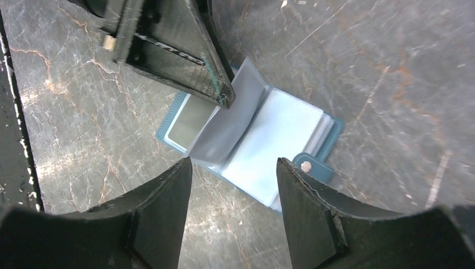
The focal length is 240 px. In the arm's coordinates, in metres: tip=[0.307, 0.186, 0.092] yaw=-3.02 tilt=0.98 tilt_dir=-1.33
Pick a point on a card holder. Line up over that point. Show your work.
Card holder: pixel (234, 140)
Spot straight below the gripper: (249, 160)
Gap right in the image ≈ -0.012 m
Gap up in the image ≈ 0.018 m
Image right, in the arm's axes = (cos(yaw), sin(yaw)) = (cos(-3.02), sin(-3.02)) = (-0.993, -0.121)
Image up, in the arm's axes = (-sin(yaw), cos(yaw)) = (0.121, -0.993)
Move = gap right × image right + gap up × image up = -0.012 × (-0.993, -0.121) + 0.018 × (0.121, -0.993) = (0.014, -0.016) m
New position = tip + move = (0.307, 0.186) + (0.014, -0.016) = (0.321, 0.170) m
Distance to move = √(0.014² + (-0.016)²) = 0.021 m
Lined up to begin with (within 0.02 m)? 0.021 ≥ 0.02, so no
